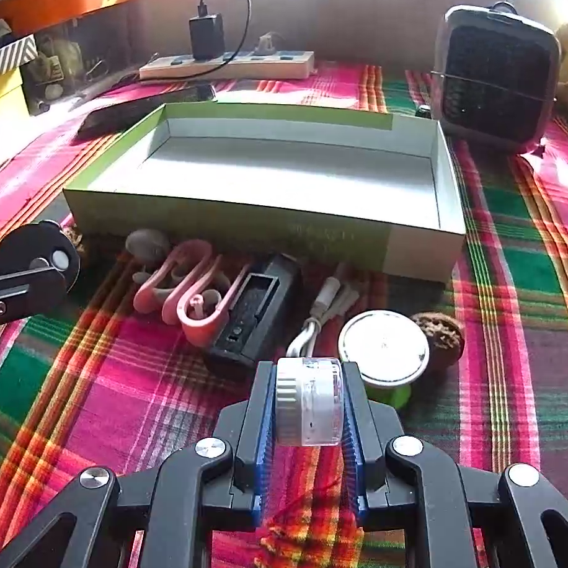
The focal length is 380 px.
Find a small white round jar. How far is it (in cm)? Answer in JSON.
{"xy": [309, 400], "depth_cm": 10.0}
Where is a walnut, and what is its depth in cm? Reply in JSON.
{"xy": [438, 335], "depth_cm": 15.1}
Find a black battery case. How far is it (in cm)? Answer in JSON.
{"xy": [252, 317], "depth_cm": 16.1}
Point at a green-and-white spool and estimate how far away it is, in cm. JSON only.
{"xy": [384, 352], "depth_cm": 13.5}
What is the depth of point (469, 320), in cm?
18.3
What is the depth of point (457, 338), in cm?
15.1
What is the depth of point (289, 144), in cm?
30.7
